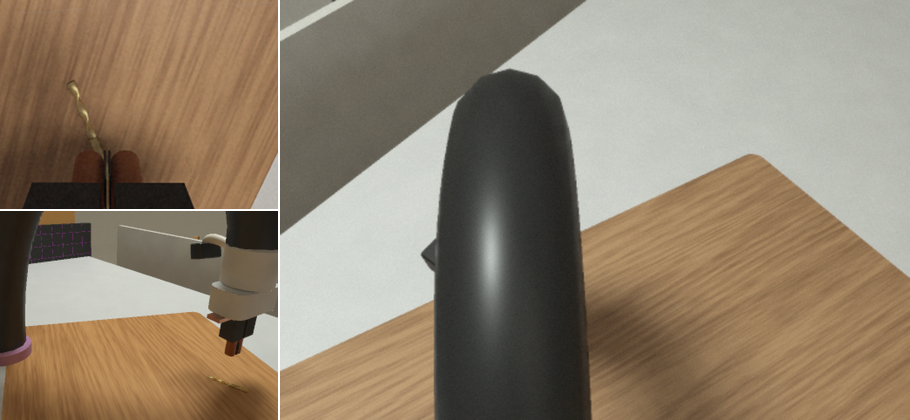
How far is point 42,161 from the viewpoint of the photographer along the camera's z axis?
19.7 cm

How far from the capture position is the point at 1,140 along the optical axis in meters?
0.190

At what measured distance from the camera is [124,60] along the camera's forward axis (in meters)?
0.181

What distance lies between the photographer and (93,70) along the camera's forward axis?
0.181m

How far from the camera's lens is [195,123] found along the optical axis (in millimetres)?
198
